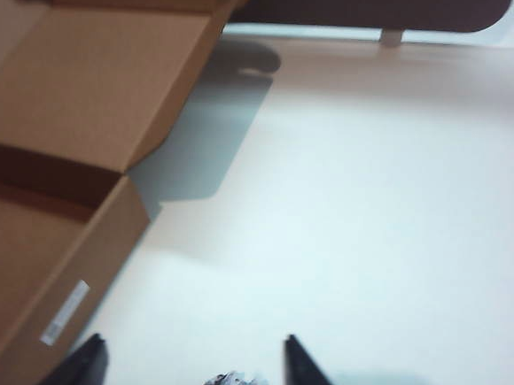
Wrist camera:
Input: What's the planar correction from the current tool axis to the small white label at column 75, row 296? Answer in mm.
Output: 100 millimeters left; 118 millimeters down
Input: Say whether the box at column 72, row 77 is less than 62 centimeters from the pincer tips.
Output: yep
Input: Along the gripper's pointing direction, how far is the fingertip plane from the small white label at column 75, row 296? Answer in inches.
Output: 5.1 inches
